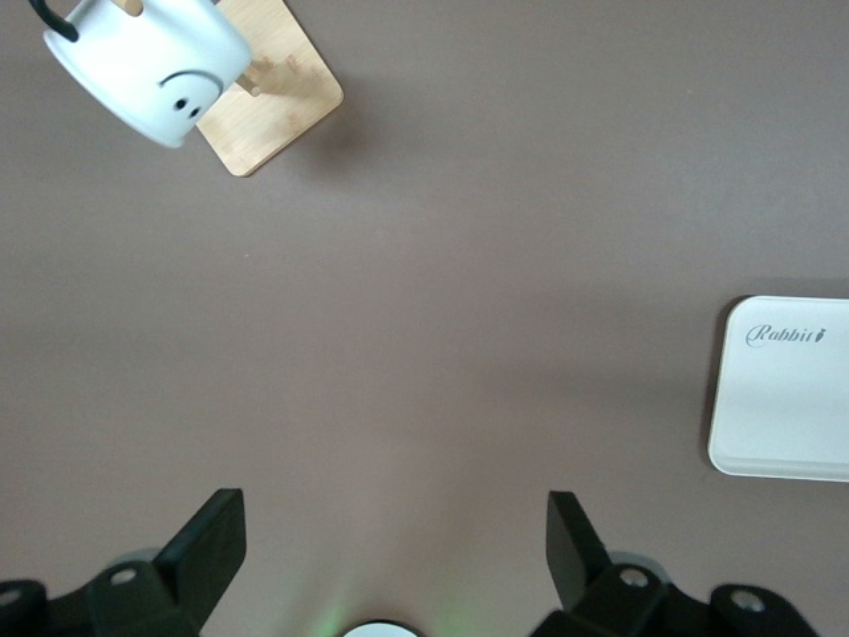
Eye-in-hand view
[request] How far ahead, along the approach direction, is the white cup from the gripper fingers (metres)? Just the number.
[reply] 0.148
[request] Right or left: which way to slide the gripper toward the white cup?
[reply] left
